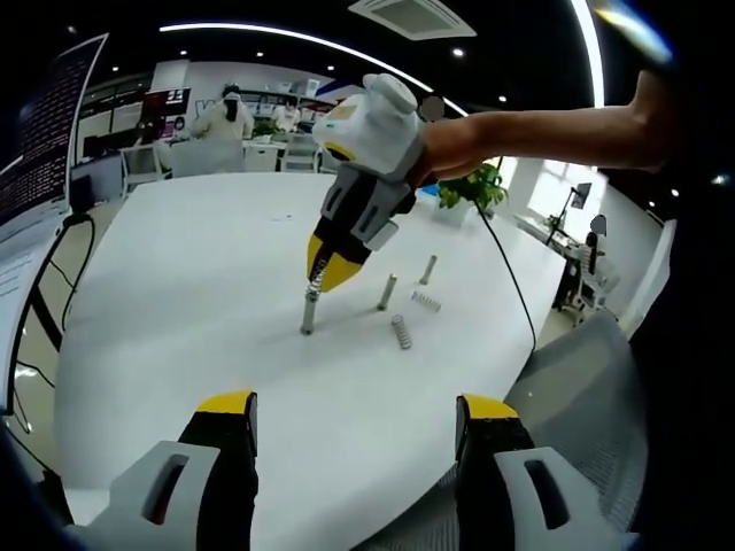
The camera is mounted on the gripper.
Q: delta depth the point at x=306, y=377 vs the point at x=371, y=472?
A: About 0.070 metres
Q: How far away from the viewer does the point at x=339, y=420 sit?
A: About 0.204 metres
Q: What is the distance between the point at x=434, y=269 and the point at x=339, y=420, measured point to point?
A: About 0.403 metres
